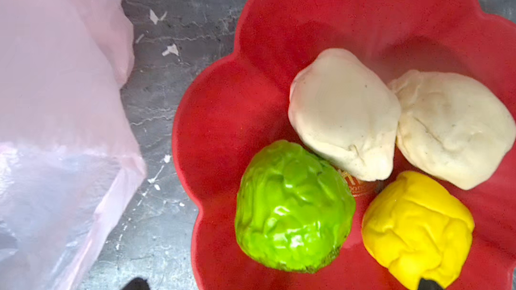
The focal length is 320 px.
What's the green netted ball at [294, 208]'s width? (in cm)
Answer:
About 6.8 cm
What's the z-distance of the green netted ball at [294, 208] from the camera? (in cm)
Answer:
About 17.1 cm
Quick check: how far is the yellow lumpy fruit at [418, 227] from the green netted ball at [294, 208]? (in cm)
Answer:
About 8.4 cm
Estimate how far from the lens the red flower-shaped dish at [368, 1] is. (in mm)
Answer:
About 215 mm
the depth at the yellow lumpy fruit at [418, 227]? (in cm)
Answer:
About 19.8 cm
